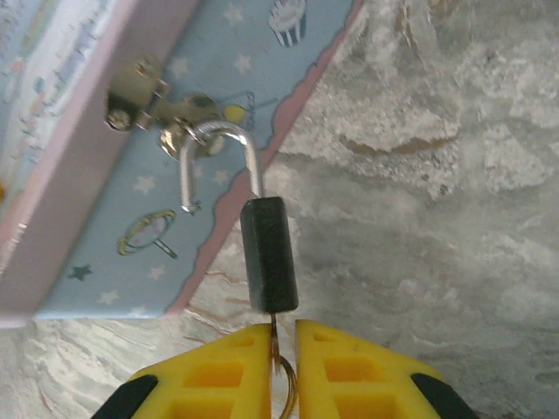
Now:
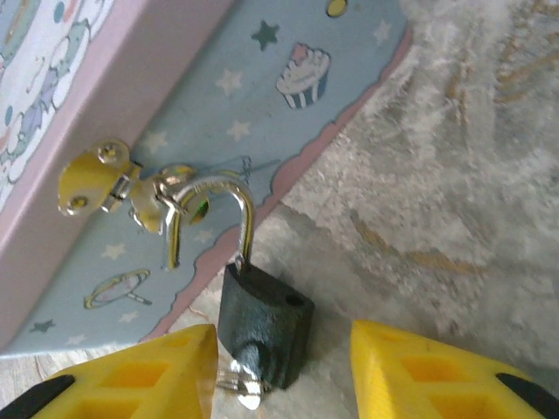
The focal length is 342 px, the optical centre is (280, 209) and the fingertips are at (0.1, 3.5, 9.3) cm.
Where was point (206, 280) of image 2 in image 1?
[224, 233]
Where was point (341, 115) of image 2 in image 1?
[320, 58]
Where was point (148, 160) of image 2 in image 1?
[174, 85]
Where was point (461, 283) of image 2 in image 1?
[440, 154]
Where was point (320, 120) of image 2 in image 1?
[304, 61]
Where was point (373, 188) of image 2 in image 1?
[353, 112]
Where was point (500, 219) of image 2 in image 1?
[458, 98]
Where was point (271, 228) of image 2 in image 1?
[272, 175]
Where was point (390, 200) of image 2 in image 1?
[370, 116]
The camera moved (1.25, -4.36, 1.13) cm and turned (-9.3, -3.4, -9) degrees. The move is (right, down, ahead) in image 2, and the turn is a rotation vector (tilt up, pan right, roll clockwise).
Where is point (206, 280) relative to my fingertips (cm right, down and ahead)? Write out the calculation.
Match in image 1: (224, 233)
Lens distortion: small
Without the rotation = (224, 233) rotated by (9.3, 3.4, 9) degrees = (246, 170)
Disparity in y = 170 − 280 = -110 px
Pixels from centre = 170 − 209 = -39 px
Depth = (focal length × move down − pixels from centre × move ahead) / disparity = (342 × (-4.36) − (-39) × 1.13) / (-110) = (-1491.12 − (-44.07)) / (-110) = -1447.05 / (-110) = 13.2 cm
Right of the camera = (x − centre x) × depth / focal length = (206 − 280) × 13.2 / 342 = -2.9 cm
Down from the camera = (y − centre y) × depth / focal length = (280 − 209) × 13.2 / 342 = 2.7 cm
Offset = (right, down, depth) − fingertips = (-2.9, 2.7, 13.2) − (0.1, 3.5, 9.3) = (-3.0, -0.8, 3.9) cm
If I closed now, would that point be between the fingertips? no
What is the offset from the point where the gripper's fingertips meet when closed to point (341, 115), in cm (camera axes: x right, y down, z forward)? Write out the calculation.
Match in image 1: (320, 58)
Lens distortion: small
Without the rotation = (320, 58) rotated by (9.3, 3.4, 9) degrees = (376, -5)
Disparity in y = -5 − 115 = -120 px
Pixels from centre = -5 − 209 = -214 px
Depth = (focal length × move down − pixels from centre × move ahead) / disparity = (342 × (-4.36) − (-214) × 1.13) / (-120) = (-1491.12 − (-241.82)) / (-120) = -1249.3 / (-120) = 10.4 cm
Right of the camera = (x − centre x) × depth / focal length = (341 − 280) × 10.4 / 342 = 1.9 cm
Down from the camera = (y − centre y) × depth / focal length = (115 − 209) × 10.4 / 342 = -2.9 cm
Offset = (right, down, depth) − fingertips = (1.9, -2.9, 10.4) − (0.1, 3.5, 9.3) = (1.8, -6.4, 1.1) cm
If I closed now, would that point be between the fingertips? no
